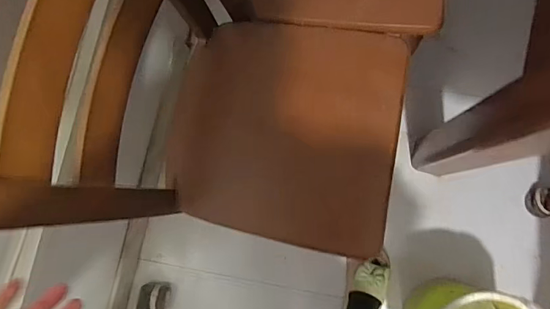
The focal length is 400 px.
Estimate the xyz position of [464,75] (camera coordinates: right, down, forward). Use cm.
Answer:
(53.9, -22.6, 110.4)

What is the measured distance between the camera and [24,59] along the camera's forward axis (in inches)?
16.65

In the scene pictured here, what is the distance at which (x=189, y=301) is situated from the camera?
1136mm

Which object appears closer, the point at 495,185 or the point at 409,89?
the point at 495,185

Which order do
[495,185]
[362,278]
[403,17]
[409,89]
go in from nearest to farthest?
1. [403,17]
2. [362,278]
3. [495,185]
4. [409,89]

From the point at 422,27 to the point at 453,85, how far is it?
20.01 inches

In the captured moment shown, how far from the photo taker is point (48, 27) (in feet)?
1.451

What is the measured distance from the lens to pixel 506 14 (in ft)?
3.230

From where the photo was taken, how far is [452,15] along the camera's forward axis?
1096 millimetres

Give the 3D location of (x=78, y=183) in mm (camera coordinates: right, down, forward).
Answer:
(-240, 34, 506)

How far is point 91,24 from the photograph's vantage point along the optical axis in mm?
493

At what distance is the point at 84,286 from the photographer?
38.68 inches

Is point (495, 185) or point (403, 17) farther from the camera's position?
point (495, 185)

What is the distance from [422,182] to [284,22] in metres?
0.601

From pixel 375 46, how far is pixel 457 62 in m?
0.539

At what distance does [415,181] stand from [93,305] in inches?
33.97

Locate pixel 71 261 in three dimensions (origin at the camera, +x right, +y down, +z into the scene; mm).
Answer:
(-464, 243, 956)

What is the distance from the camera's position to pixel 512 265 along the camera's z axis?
1.076 meters

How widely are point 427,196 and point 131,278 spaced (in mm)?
824

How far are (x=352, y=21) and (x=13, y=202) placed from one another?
57.9 centimetres

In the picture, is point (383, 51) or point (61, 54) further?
point (383, 51)

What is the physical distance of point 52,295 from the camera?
397 millimetres

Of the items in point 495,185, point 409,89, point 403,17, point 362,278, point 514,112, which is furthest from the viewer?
point 409,89
